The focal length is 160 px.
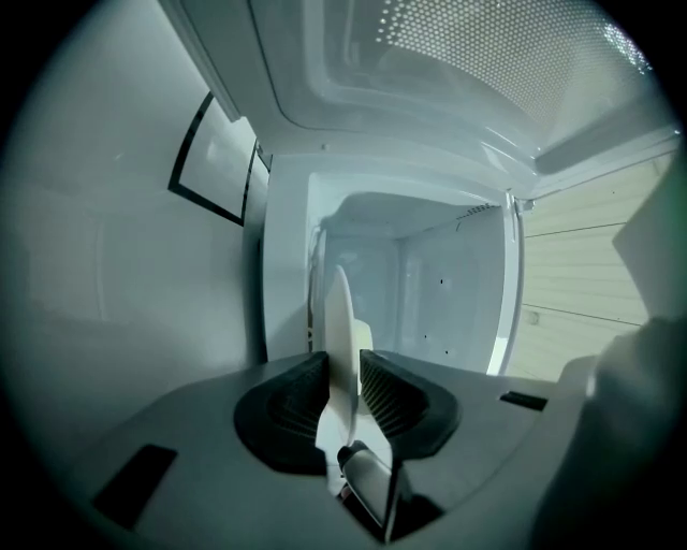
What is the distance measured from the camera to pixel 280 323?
12.8 centimetres

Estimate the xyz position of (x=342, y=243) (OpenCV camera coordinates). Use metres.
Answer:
(-0.007, -0.066, 0.355)

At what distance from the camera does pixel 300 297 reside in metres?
0.13

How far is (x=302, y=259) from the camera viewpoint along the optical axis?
130 mm

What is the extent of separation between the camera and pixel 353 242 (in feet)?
1.17

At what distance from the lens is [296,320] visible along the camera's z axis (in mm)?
129

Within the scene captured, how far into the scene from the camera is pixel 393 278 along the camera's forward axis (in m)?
0.37

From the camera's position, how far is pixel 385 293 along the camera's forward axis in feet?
1.21

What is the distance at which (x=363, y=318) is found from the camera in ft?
1.21

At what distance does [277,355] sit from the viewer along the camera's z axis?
0.13m
